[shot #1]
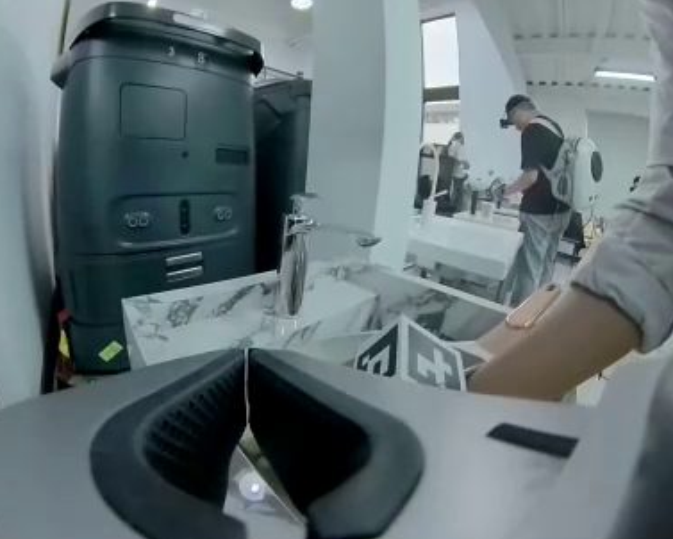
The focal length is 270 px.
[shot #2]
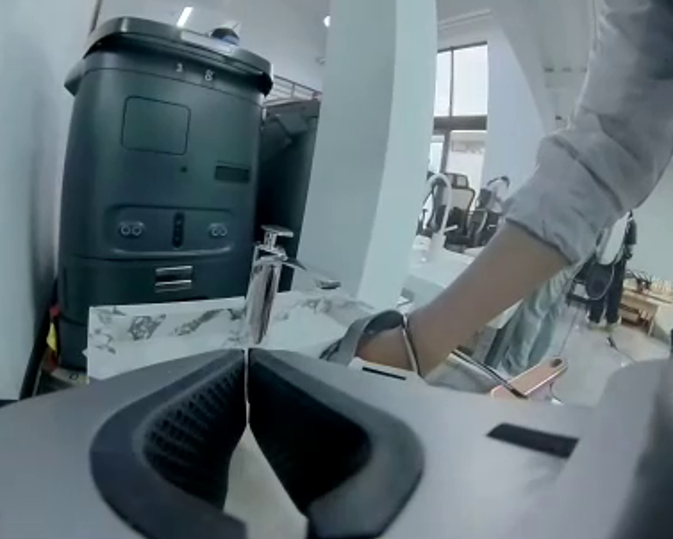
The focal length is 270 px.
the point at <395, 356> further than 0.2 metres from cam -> yes
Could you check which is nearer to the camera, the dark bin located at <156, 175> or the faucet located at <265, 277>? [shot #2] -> the faucet
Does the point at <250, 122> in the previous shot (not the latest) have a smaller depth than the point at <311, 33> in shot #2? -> yes
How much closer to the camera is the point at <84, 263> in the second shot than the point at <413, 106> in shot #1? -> 0.227 metres
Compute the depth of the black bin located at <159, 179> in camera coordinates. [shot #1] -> approx. 0.497 metres
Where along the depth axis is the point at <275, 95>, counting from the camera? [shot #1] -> approx. 0.912 metres
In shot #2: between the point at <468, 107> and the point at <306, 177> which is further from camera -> the point at <468, 107>
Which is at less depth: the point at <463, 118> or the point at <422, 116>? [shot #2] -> the point at <422, 116>
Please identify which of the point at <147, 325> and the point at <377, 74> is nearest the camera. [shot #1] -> the point at <147, 325>
